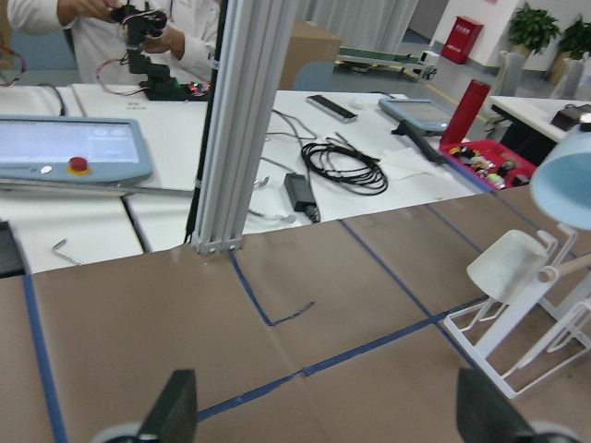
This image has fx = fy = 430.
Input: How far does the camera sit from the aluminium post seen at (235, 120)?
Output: 47.8 centimetres
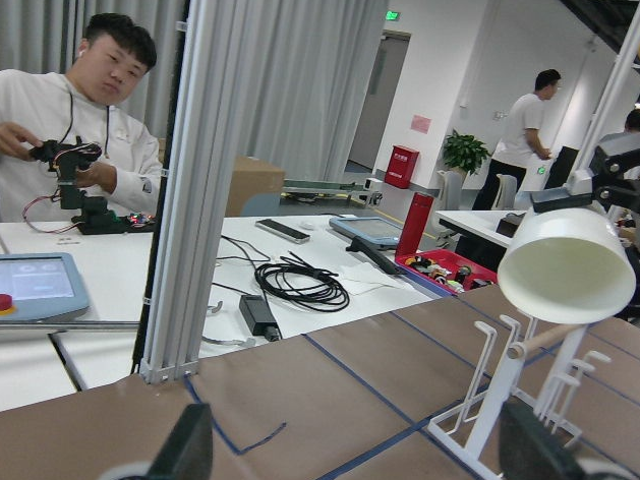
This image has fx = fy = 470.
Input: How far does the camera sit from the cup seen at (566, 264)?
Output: 37.0 centimetres
